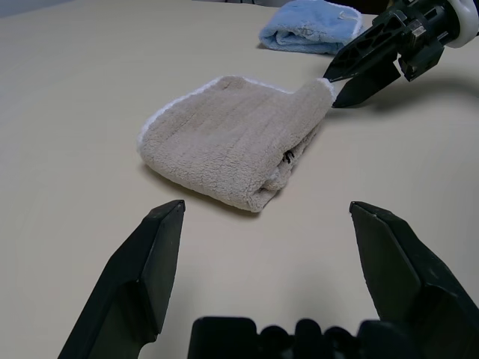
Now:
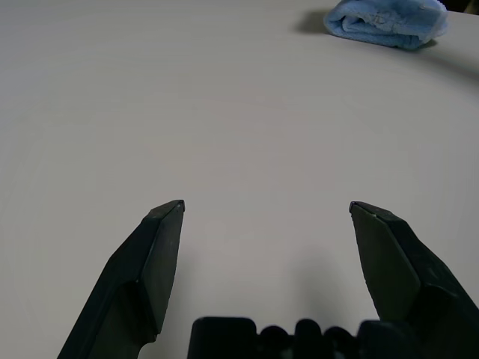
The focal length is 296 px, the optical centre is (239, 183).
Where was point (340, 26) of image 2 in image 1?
[274, 40]
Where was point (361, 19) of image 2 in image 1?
[292, 33]
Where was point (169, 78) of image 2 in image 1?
[118, 115]
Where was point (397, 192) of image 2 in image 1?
[339, 192]
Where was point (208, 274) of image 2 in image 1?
[177, 303]
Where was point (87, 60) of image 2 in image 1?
[32, 109]
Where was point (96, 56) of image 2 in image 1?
[41, 103]
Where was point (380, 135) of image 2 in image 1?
[320, 141]
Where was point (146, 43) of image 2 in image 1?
[90, 83]
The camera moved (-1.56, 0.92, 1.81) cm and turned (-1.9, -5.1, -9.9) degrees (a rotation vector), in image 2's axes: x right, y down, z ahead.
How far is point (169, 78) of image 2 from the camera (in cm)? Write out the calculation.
Same point in image 1: (118, 115)
Lens distortion: small
Without the rotation = (118, 115) rotated by (1.9, 5.1, 9.9) degrees = (161, 90)
Parallax in y = 90 - 78 = 12 px
Pixels from centre = 90 - 183 = -93 px
Depth = (focal length · move down - pixels from centre · move ahead) / parallax = (296 · 0.92 - (-93) · 1.81) / 12 = (272.32 - (-168.33)) / 12 = 440.65 / 12 = 36.7 cm
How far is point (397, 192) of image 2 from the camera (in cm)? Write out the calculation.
Same point in image 1: (339, 192)
Lens distortion: small
Without the rotation = (339, 192) rotated by (1.9, 5.1, 9.9) degrees = (367, 202)
Parallax in x = 367 - 397 = -30 px
Pixels from centre = 367 - 239 = 128 px
Depth = (focal length · move right - pixels from centre · move ahead) / parallax = (296 · (-1.56) - 128 · 1.81) / (-30) = (-461.76 - 231.68) / (-30) = -693.44 / (-30) = 23.1 cm
